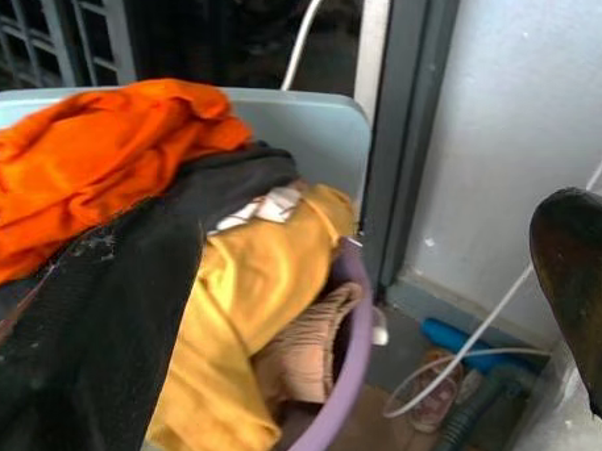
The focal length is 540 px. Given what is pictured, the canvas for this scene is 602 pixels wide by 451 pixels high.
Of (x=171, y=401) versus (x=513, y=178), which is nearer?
(x=171, y=401)

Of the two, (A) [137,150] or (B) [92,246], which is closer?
(B) [92,246]

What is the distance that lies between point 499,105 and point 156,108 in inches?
23.74

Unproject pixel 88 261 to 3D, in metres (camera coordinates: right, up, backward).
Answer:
(-0.027, -0.005, -0.072)

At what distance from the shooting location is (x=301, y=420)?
1.215 feet

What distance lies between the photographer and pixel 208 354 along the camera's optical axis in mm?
314

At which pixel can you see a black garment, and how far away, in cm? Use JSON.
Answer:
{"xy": [57, 363], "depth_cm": 6.0}

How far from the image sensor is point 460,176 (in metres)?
0.898

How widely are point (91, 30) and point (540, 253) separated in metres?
1.332

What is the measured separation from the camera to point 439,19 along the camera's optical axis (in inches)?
28.75

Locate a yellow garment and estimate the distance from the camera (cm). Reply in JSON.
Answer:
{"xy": [254, 313], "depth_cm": 33.0}

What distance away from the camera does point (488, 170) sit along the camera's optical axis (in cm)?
86.3

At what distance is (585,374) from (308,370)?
28.5 centimetres

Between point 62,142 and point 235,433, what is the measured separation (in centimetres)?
19.7

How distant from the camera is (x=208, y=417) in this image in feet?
1.027

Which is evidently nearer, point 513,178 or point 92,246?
point 92,246

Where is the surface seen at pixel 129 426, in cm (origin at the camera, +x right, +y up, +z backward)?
(-2.3, -2.7, -7.5)

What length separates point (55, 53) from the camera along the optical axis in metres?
1.317

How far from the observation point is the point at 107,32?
122.3 centimetres
